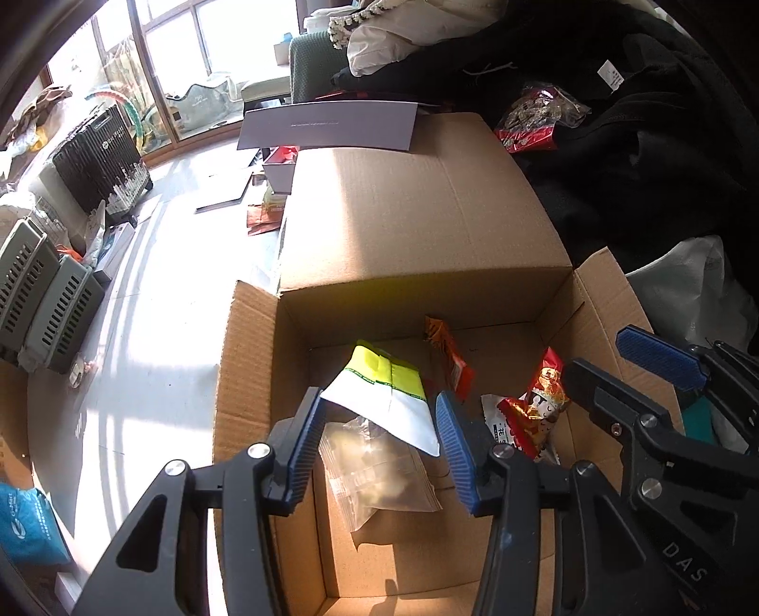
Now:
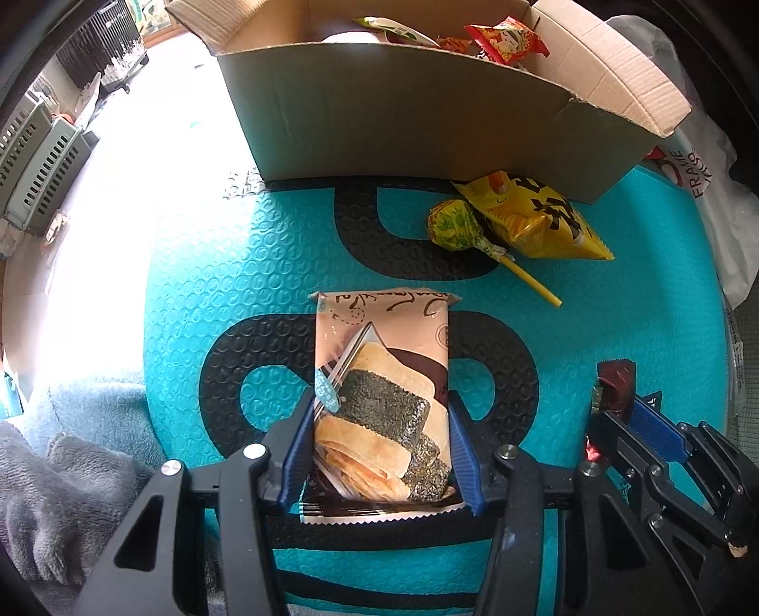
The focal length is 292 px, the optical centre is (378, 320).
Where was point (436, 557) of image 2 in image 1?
out of view
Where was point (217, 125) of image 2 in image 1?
hidden
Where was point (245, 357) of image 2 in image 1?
out of view
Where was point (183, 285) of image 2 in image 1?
out of view
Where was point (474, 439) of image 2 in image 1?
on the gripper
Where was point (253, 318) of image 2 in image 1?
out of view
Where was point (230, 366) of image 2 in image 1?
out of view
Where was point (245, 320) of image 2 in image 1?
out of view
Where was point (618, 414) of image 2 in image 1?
moved
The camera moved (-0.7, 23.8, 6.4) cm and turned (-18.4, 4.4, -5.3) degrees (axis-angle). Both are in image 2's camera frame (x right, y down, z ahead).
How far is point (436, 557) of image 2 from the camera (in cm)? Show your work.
In image 1: out of view, so can't triangulate
Depth by eye ≈ 11.5 cm
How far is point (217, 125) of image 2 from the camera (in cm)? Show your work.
In image 1: hidden, so can't triangulate
Depth by eye ≈ 15.3 cm
